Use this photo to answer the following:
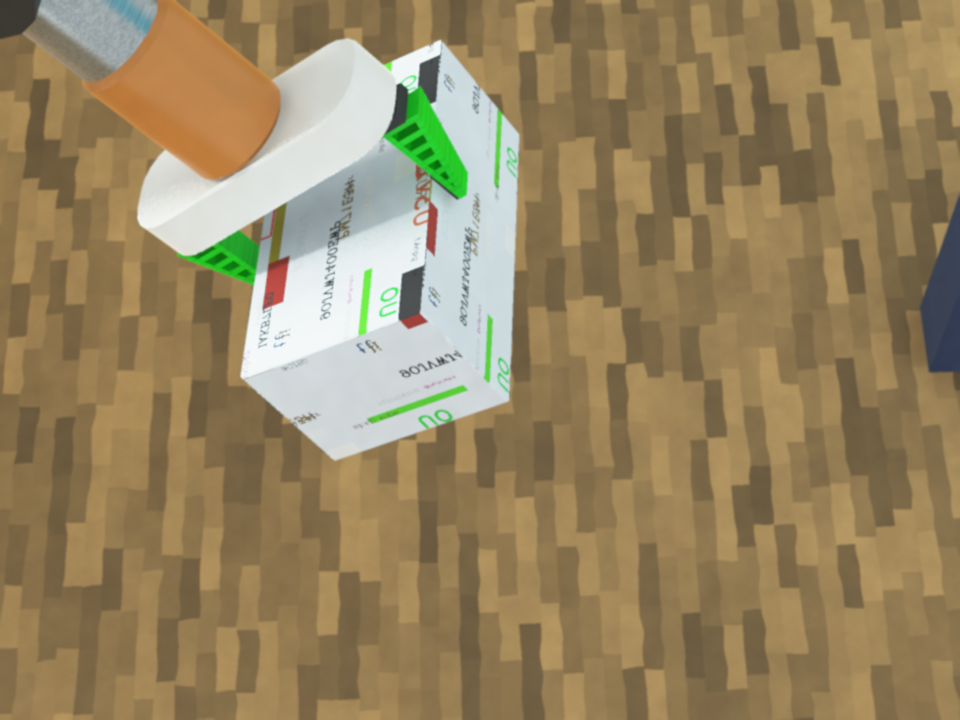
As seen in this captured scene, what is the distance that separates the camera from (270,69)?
2.312 m

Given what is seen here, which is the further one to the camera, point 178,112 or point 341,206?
point 341,206

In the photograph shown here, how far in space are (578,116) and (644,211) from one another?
5.78 inches

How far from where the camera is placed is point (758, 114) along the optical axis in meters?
2.259

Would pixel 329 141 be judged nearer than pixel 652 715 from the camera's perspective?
Yes

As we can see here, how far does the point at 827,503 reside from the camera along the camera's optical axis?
2.043 m

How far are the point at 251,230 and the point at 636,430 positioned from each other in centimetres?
49.4

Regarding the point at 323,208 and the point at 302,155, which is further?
the point at 323,208

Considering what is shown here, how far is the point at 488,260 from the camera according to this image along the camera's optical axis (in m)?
0.848

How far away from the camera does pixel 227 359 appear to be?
2.144 metres

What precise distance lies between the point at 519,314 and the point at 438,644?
38.5cm

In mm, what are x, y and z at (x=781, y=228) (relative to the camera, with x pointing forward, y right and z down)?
(2191, 336, -146)

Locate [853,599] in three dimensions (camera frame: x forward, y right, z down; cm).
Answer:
(199.6, 37.9, 24.3)

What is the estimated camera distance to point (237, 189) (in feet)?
2.649

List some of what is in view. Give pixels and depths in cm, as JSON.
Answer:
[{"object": "box", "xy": [392, 281], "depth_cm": 79.9}]

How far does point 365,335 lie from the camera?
79.1 centimetres

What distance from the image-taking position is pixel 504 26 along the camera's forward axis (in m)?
2.326

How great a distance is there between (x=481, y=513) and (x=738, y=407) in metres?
0.298
